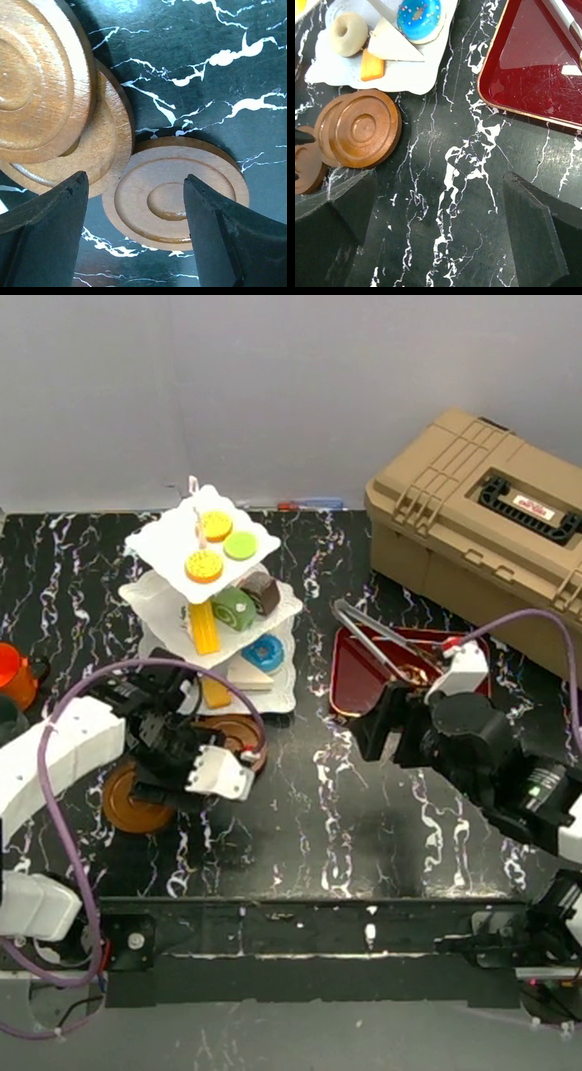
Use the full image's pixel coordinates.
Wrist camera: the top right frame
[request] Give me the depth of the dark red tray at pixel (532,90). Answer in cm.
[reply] Approximately 27.5 centimetres.
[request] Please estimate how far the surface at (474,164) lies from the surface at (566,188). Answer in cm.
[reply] Approximately 9.8 centimetres.
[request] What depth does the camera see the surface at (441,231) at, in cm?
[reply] Approximately 29.6 centimetres.
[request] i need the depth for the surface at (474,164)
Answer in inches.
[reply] Approximately 11.5 inches.
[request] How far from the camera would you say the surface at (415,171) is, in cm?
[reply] Approximately 32.8 centimetres.
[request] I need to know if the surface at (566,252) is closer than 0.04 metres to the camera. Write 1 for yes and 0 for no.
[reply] 0
